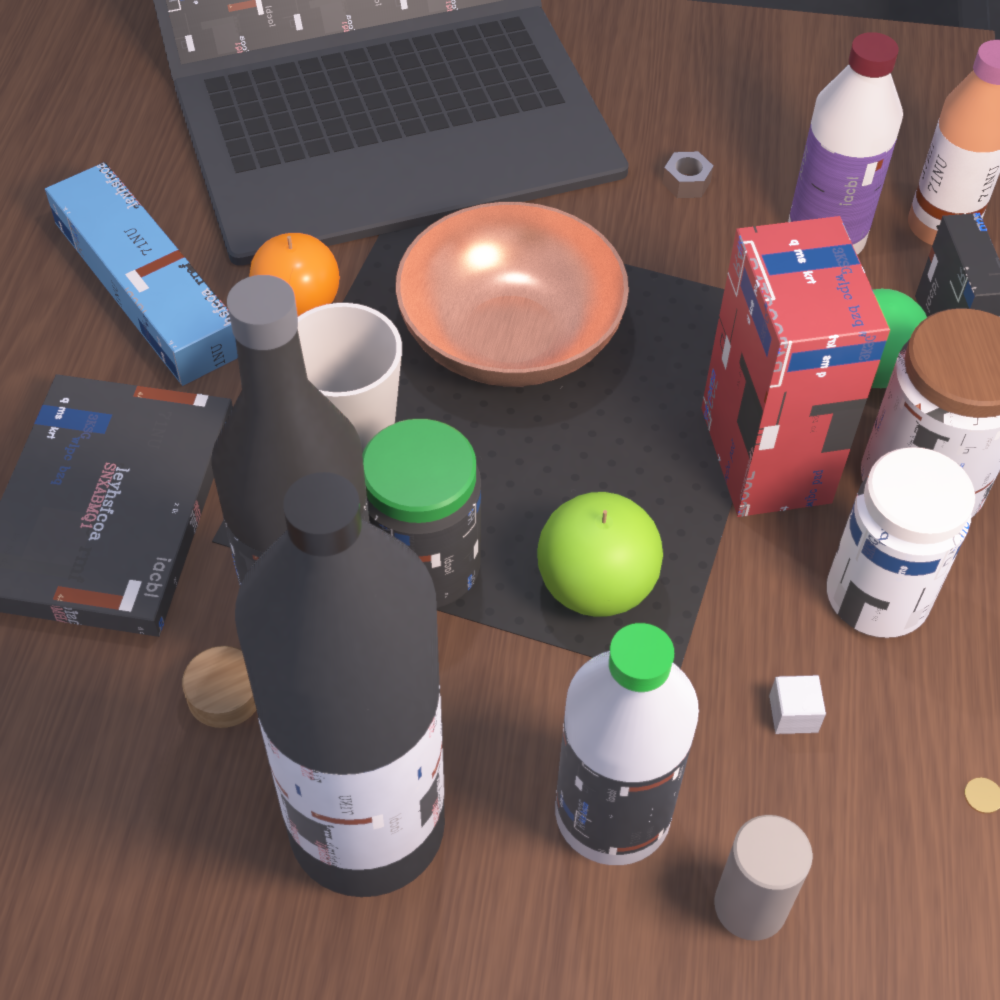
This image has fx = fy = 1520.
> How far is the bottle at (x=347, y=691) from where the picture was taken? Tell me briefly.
About 25.1 inches.
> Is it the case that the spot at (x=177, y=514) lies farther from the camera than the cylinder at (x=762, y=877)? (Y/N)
Y
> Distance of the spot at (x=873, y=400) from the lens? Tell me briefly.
40.8 inches from the camera.
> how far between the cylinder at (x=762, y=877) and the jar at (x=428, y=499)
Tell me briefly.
Roughly 10.6 inches in a straight line.
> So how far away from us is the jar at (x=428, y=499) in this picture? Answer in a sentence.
It's 33.4 inches away.
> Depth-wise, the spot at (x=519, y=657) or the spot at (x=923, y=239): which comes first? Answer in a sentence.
The spot at (x=519, y=657) is the nearer one.
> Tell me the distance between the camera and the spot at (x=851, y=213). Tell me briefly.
42.2 inches or so.
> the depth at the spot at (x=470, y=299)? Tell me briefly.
Close to 42.4 inches.
